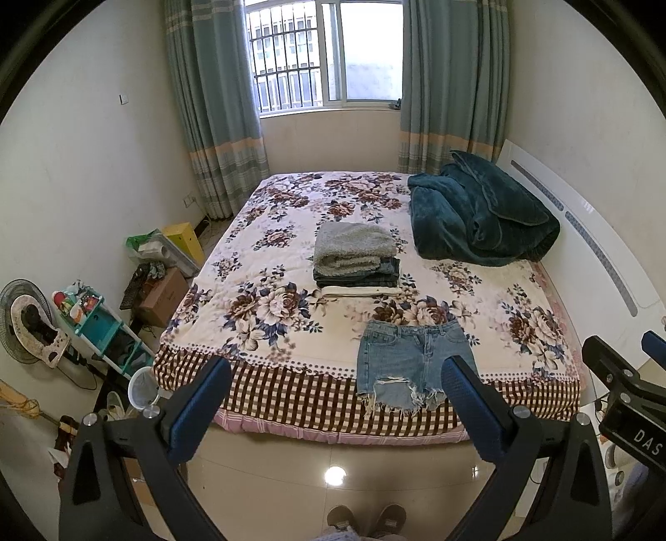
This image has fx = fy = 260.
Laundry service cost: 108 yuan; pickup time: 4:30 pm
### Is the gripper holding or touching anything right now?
No, the grippers are open and empty.

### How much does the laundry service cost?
108 yuan

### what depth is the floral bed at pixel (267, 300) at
1.136 metres

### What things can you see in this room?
Bed, folded clothes, denim shorts, blanket, curtains, window, fan, shelf, boxes

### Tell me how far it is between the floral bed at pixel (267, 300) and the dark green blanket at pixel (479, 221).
1.141 metres

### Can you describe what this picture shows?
A bedroom seen from above two open black grippers, with a bed in a floral cover holding folded clothes, denim shorts and a bunched-up teal blanket, in front of a curtained window.

